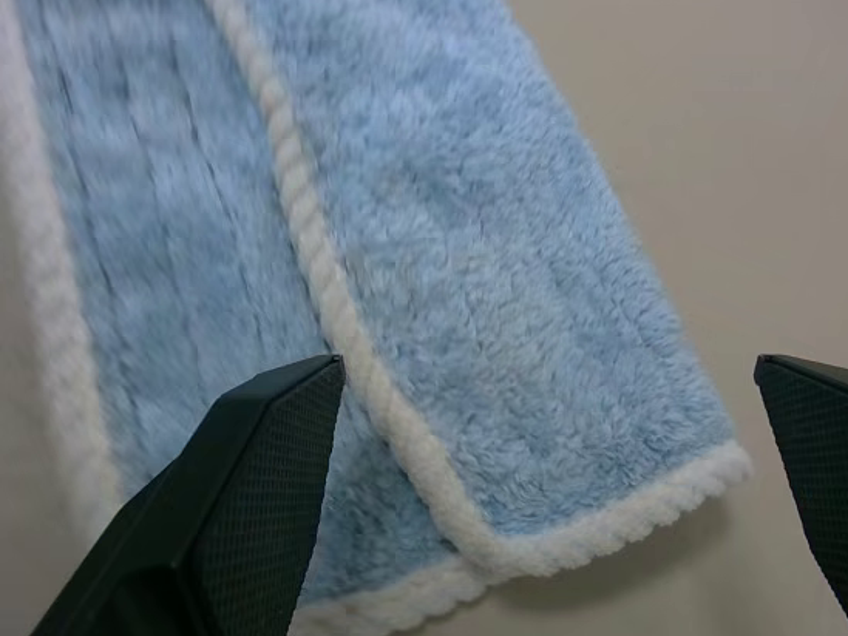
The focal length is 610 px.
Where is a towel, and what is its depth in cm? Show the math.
Position in the image: (283, 150)
Endpoints: (37, 346), (586, 144)
Size in the image = sqrt((586 - 37)**2 + (346 - 144)**2) = 585 px
Real size ~ 12.8 cm
Distance from the camera = focal length * real size / size in the image = 610 * 12.8 / 585 = 13.3 cm
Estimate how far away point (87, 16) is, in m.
0.126
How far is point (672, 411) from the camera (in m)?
0.135
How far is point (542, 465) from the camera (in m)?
0.121
